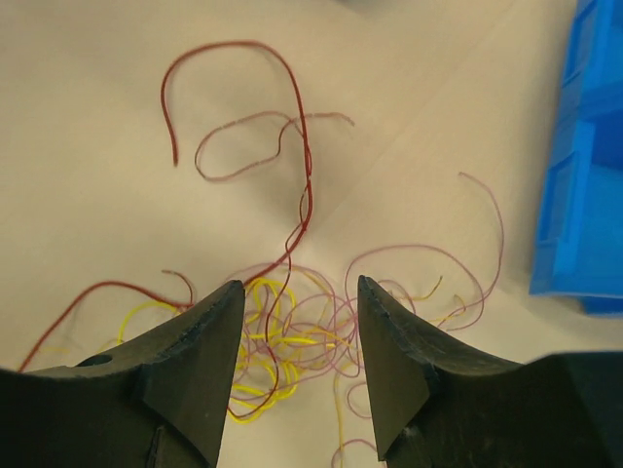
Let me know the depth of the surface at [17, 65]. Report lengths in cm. It's 35.6 cm away.
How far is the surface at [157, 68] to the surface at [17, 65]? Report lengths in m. 0.130 m
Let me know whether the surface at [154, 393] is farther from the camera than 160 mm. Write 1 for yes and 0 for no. 0
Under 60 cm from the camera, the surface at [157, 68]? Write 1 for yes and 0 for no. 1
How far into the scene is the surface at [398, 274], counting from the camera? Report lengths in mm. 325 mm, roughly.
